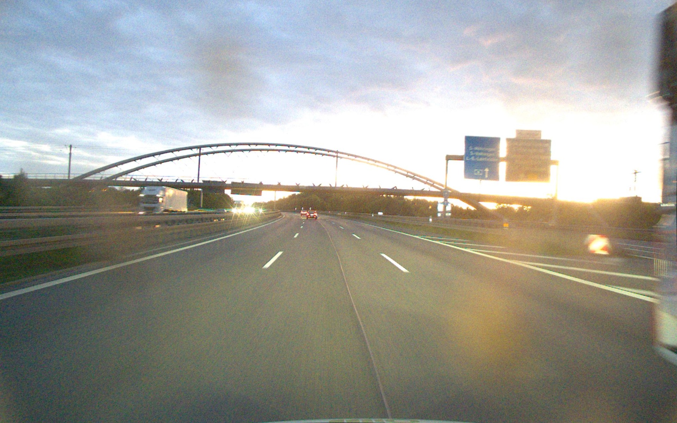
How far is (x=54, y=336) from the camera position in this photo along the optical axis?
7.00 meters

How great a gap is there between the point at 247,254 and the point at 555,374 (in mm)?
15426

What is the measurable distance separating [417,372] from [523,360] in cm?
127

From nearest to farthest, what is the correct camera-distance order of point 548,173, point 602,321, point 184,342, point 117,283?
1. point 184,342
2. point 602,321
3. point 117,283
4. point 548,173

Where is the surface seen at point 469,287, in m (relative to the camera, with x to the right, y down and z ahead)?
(2.59, 1.55, 11.73)

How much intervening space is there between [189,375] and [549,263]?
48.0 ft

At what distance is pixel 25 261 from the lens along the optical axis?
13535 millimetres

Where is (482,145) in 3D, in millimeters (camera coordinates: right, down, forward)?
(15579, -6767, 63950)

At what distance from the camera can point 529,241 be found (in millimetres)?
27380

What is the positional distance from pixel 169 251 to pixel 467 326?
15.2m

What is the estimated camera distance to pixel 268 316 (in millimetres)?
8351

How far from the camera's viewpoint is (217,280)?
492 inches

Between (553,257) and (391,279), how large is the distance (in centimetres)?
886

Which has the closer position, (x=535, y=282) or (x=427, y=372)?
(x=427, y=372)

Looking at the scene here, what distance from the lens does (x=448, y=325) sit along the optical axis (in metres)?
7.67

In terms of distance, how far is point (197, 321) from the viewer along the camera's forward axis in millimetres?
7892

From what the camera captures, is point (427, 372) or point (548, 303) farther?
point (548, 303)

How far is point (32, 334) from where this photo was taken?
23.0 feet

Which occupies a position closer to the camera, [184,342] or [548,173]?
[184,342]

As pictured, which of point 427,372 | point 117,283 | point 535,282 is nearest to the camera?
point 427,372

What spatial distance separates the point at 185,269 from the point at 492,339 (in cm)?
967

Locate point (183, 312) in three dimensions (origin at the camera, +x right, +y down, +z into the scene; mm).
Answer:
(-2395, 1494, 8504)

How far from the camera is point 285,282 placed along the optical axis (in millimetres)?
12263
